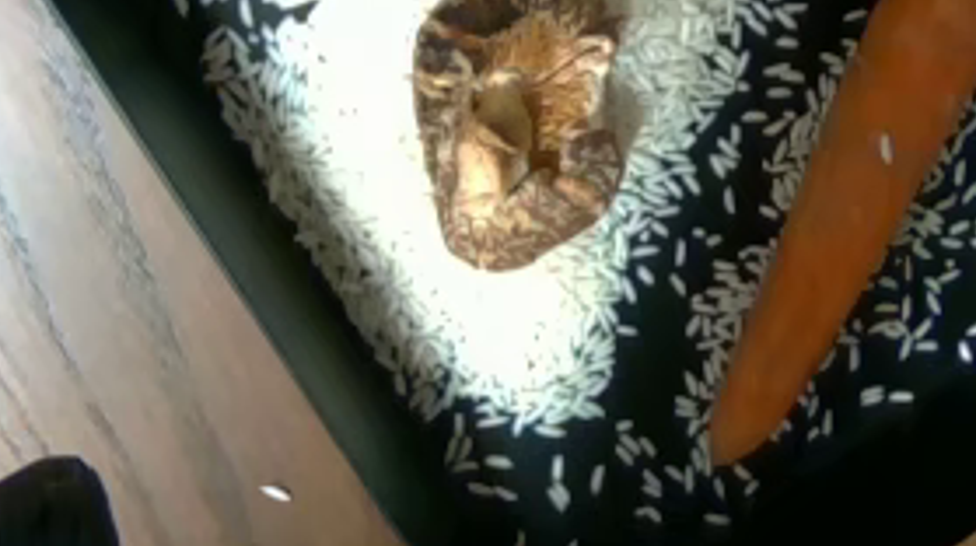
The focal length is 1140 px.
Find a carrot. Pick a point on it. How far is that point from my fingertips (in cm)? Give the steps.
Where the fingertips would meet: pixel (639, 514), depth ≈ 9.5 cm
Carrot: pixel (942, 8), depth ≈ 25.1 cm
Forward = object depth - fingertip depth = 25.1 - 9.5 = 15.6 cm
Right of the fingertips ≈ 6.5 cm
Down from the fingertips ≈ -5.6 cm
Straight-line distance = sqrt(forward^2 + right^2 + down^2) = sqrt(15.6^2 + 6.5^2 + (-5.6)^2) = 17.8 cm
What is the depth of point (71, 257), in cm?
23.0
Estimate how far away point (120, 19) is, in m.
0.220
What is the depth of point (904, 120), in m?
0.253
